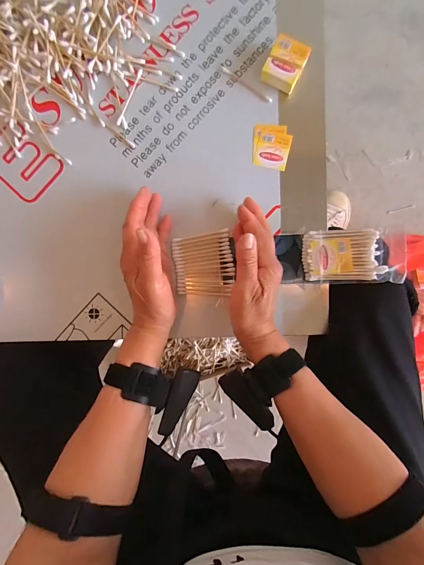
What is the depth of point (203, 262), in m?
0.376
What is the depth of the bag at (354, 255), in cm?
35.3
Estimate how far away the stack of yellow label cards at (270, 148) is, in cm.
37.0
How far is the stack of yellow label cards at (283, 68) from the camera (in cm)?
35.4
